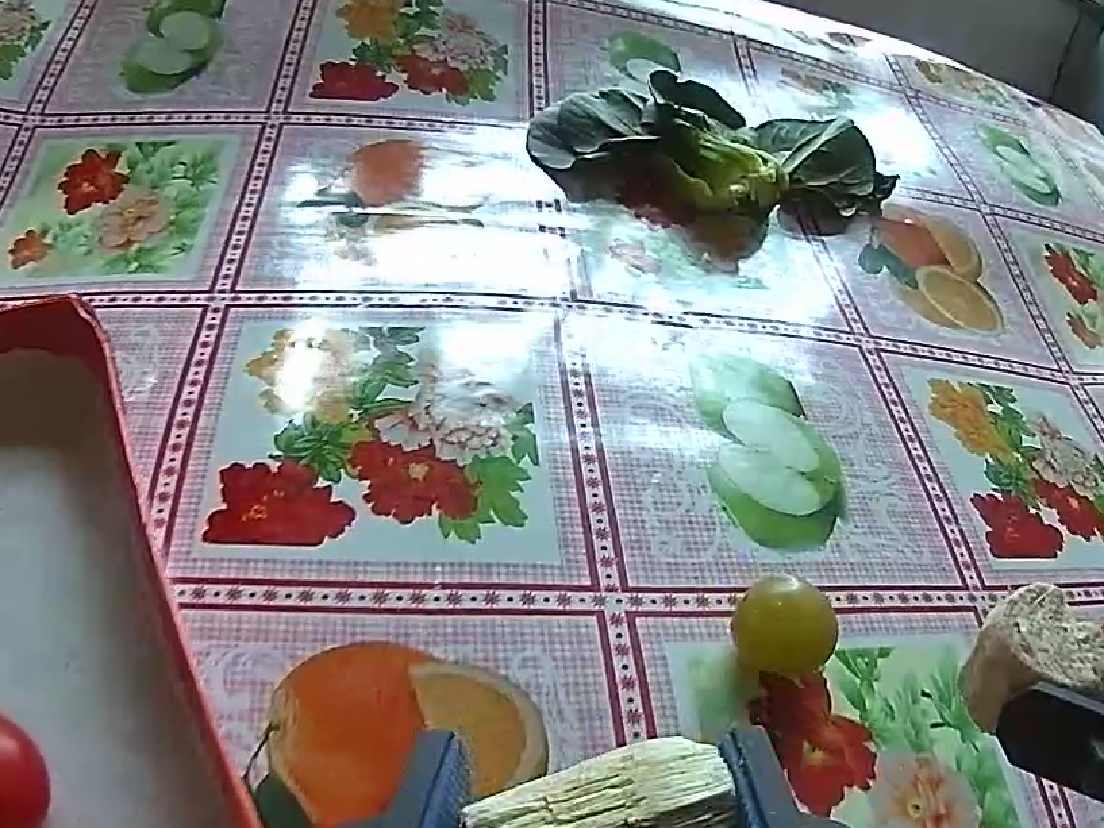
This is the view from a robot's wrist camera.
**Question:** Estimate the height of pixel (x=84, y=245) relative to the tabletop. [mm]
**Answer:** 0 mm.

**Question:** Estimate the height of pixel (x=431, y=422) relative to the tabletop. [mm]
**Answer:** 0 mm.

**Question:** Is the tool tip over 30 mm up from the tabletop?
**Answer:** Yes.

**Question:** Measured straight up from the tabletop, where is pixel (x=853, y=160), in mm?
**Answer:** 27 mm.

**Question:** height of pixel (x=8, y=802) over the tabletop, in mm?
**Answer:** 22 mm.

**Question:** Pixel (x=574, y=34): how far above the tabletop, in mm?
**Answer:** 36 mm.

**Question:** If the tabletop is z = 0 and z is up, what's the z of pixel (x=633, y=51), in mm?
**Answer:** 32 mm.

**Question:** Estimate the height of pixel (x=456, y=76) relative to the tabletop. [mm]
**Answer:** 22 mm.

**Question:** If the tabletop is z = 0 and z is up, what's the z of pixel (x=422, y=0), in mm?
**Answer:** 45 mm.

